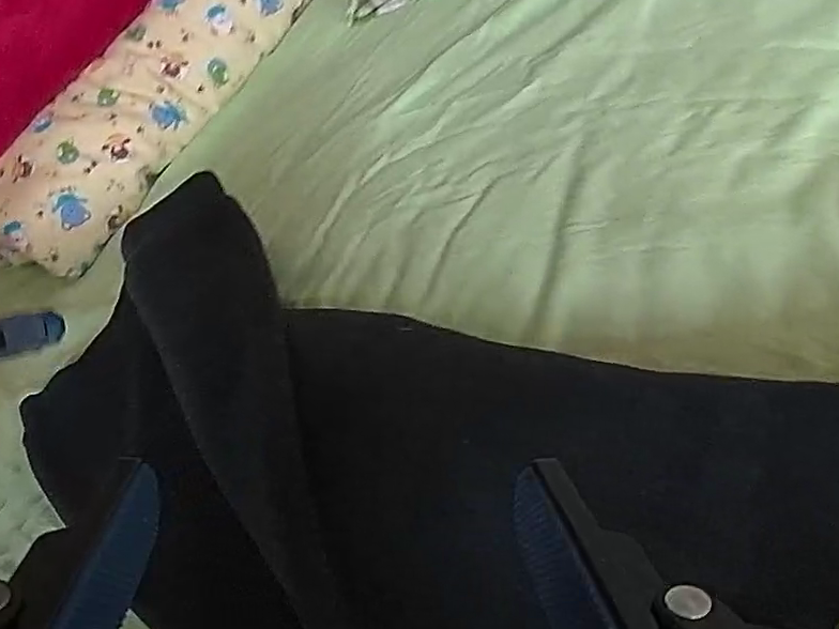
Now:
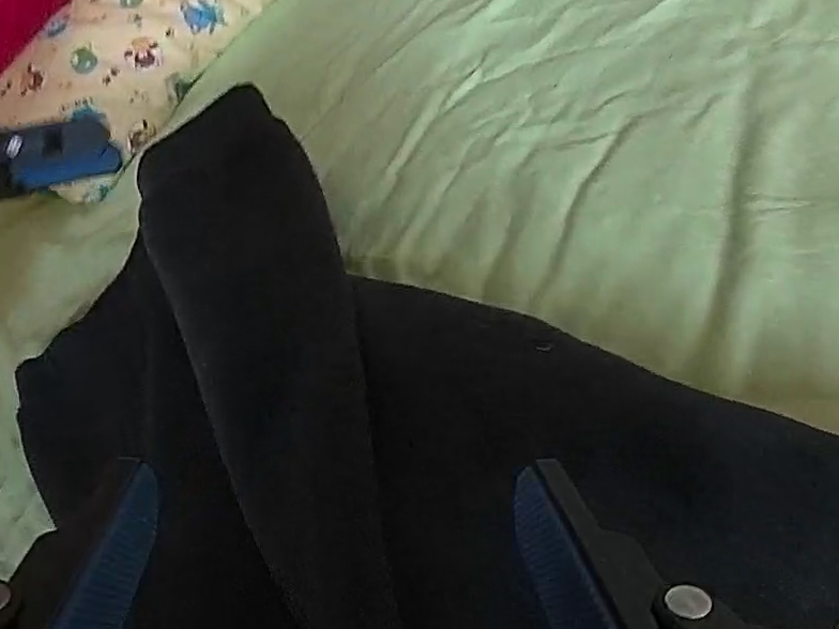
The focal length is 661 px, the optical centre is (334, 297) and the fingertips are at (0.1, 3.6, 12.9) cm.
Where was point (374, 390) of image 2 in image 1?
[302, 393]
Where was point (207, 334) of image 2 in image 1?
[186, 369]
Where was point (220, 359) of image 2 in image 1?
[199, 389]
